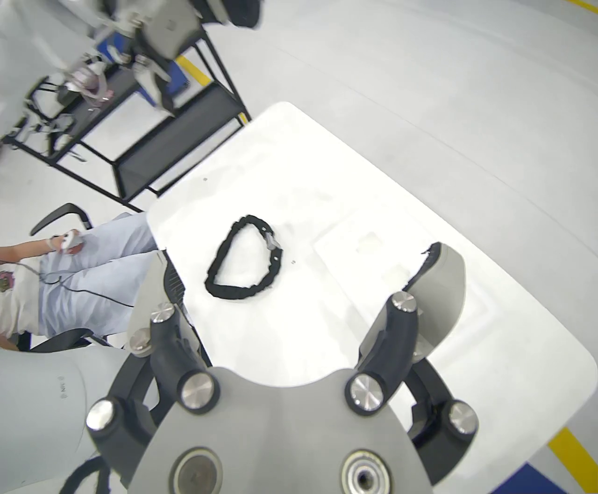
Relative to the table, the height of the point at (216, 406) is 443 millimeters.
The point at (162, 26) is 423 millimeters above the table.
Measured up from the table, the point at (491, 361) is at 0 millimeters.
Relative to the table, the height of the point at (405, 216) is 25 millimeters.
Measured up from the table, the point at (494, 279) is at 0 millimeters.
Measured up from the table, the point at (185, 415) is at 446 millimeters.
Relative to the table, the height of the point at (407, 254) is 26 millimeters.
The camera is 503 millimeters above the table.
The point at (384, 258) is 28 millimeters above the table.
